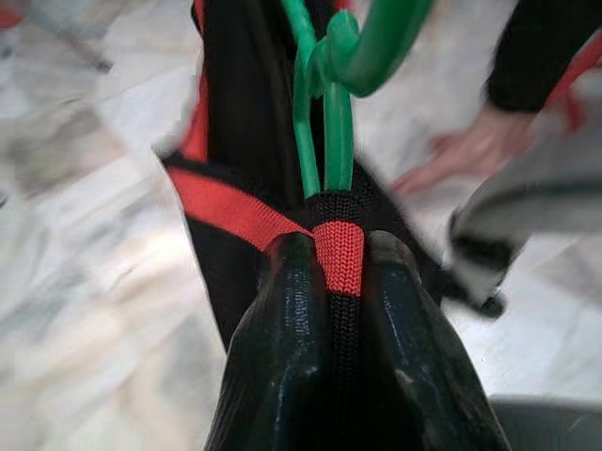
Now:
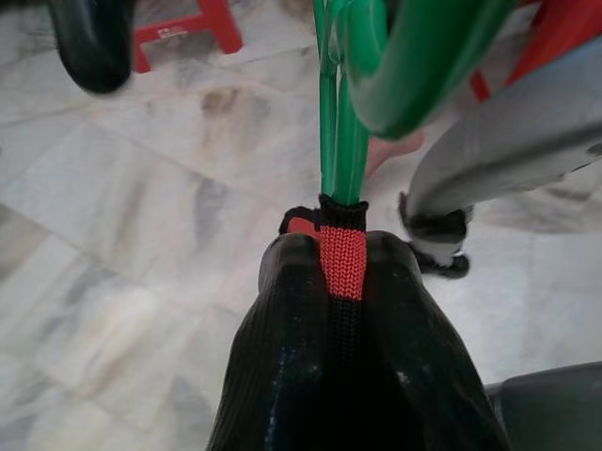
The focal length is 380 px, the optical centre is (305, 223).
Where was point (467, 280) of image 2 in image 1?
[498, 324]
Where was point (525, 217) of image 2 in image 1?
[581, 282]
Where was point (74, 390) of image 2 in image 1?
[107, 295]
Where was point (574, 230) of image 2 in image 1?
out of view
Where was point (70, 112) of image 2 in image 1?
[180, 55]
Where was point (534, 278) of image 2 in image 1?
[570, 346]
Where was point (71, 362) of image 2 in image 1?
[112, 270]
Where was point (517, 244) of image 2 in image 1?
[563, 307]
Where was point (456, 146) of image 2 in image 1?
[525, 167]
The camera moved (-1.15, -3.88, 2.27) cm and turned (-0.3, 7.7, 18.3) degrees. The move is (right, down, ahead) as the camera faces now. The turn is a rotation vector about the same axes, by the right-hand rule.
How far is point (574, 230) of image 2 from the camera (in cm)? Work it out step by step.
Same point in image 1: out of view, so can't triangulate
Depth ≈ 85.0 cm
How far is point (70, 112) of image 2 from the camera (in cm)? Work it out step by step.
Same point in image 1: (180, 55)
Lens distortion: small
Corrected for the turn = (180, 55) rotated by (0.3, -7.7, -18.3) degrees = (70, 101)
Disparity in y = 101 − 112 = -11 px
Pixels from centre = 101 − 223 = -122 px
Depth = (focal length × move down − pixels from centre × move ahead) ÷ disparity = (380 × (-3.88) − (-122) × 2.27) ÷ (-11) = (-1474.4 − (-276.94)) ÷ (-11) = -1197.46 ÷ (-11) = 108.9 cm
